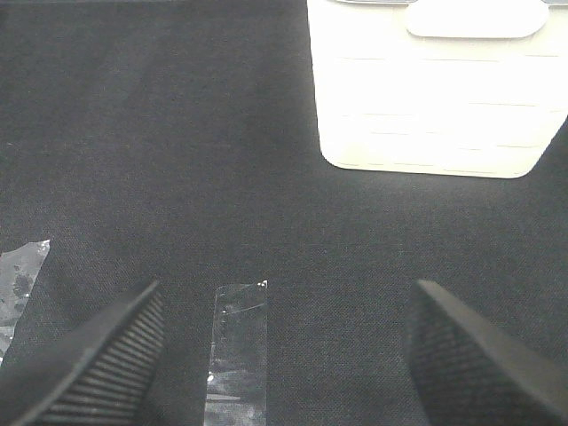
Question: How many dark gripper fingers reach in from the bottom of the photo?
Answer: Two

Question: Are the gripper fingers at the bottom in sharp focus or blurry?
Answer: Blurry

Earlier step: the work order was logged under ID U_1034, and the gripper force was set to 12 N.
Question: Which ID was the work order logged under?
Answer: U_1034

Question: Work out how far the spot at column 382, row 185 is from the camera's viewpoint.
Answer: Somewhere near 468 millimeters.

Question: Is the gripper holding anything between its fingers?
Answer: No, nothing

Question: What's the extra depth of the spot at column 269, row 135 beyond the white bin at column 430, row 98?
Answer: Roughly 129 millimeters.

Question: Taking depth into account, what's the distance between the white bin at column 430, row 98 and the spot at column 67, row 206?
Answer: Straight line: 376 millimeters.

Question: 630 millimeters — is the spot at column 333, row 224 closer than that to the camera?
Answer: yep

